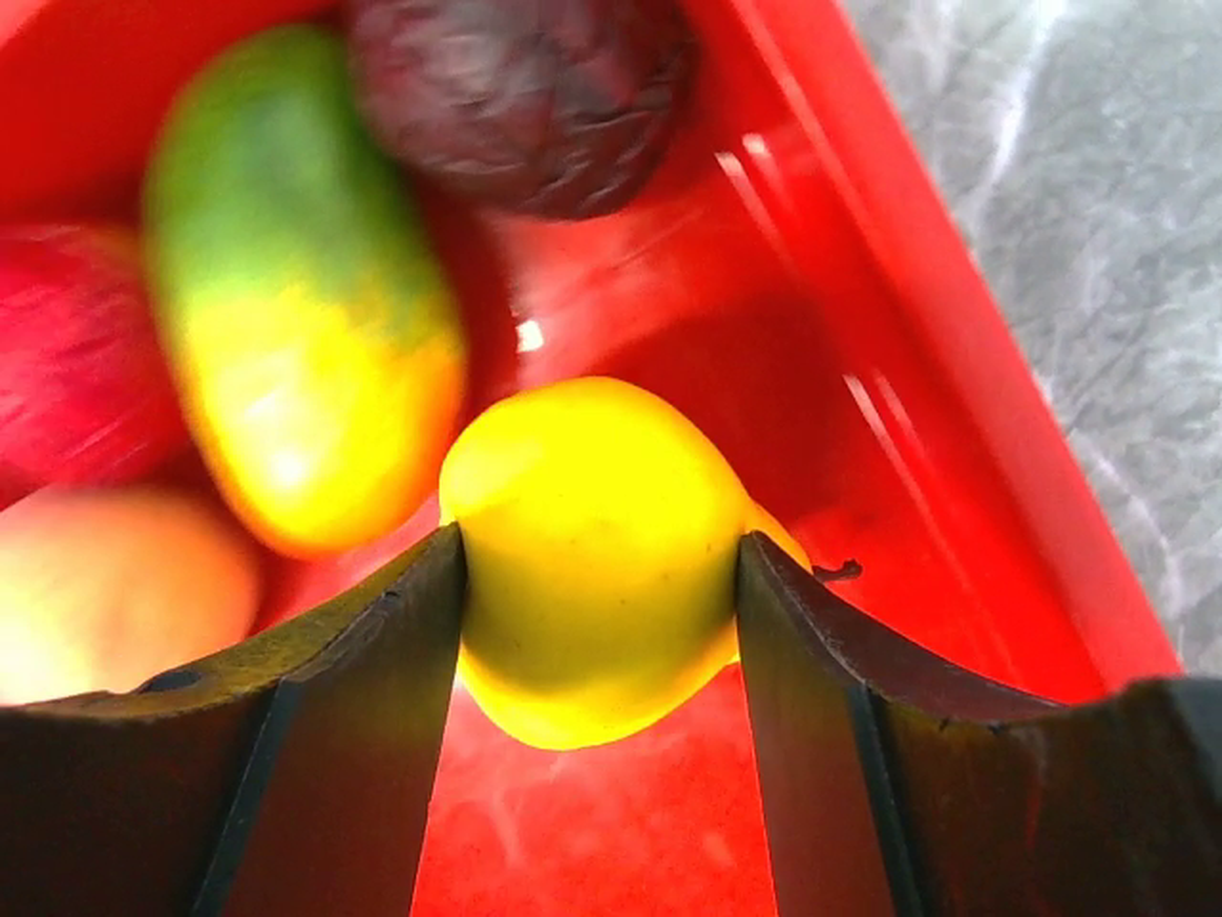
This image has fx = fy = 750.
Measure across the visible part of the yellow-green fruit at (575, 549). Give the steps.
Real size ≈ 6.8 cm
Edges: (474, 423), (692, 694)
Size in the image = sqrt((692 - 474)^2 + (694 - 423)^2) = 348 px
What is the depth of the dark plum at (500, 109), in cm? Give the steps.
Real size ≈ 6.5 cm
Edges: (363, 109), (680, 109)
Size in the image = 680 - 363 = 317 px
Distance from the camera = focal length * real size / size in the image = 750 * 6.5 / 317 = 15.4 cm
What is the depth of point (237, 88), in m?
0.16
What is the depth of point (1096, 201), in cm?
18.8
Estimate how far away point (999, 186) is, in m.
0.19
